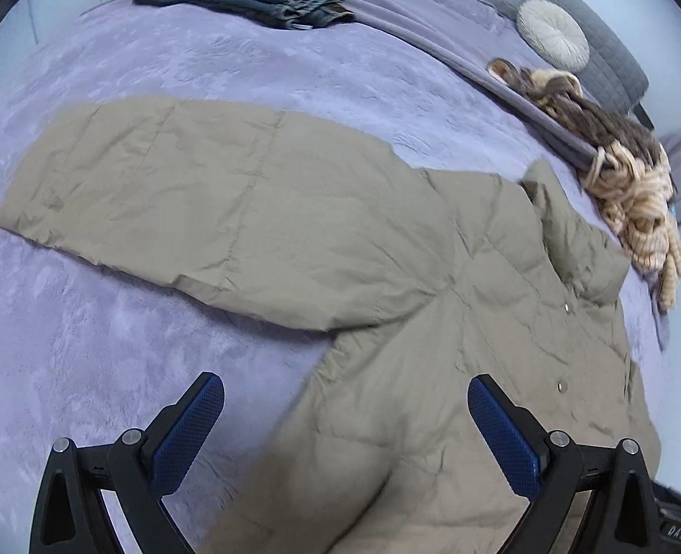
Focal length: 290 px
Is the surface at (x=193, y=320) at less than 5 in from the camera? No.
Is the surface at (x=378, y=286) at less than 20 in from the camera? Yes.
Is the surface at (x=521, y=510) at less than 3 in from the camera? No.
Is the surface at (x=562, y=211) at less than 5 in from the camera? No.
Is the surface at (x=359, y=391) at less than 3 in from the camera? No.
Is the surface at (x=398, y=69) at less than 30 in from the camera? Yes.
